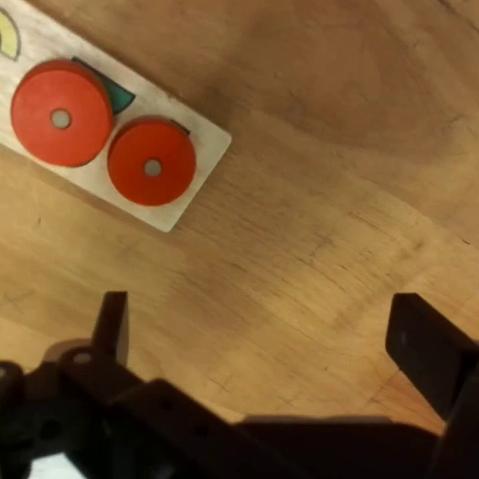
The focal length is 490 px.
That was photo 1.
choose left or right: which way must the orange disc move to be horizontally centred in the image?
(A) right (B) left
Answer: (A) right
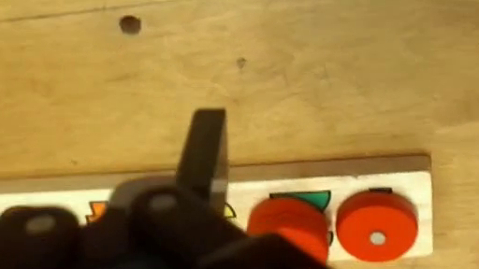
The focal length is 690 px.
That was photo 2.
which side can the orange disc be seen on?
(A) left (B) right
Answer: (B) right
